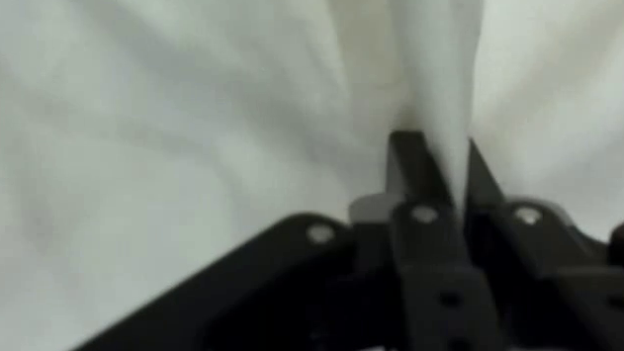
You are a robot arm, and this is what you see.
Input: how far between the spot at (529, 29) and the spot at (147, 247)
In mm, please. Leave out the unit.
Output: 149
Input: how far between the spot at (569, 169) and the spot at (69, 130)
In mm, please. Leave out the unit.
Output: 164
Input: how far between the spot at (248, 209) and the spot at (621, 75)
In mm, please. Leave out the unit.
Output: 128
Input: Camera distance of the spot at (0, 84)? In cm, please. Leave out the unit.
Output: 24
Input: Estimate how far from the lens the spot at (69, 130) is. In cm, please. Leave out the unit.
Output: 25
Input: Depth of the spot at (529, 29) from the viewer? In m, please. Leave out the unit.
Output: 0.23
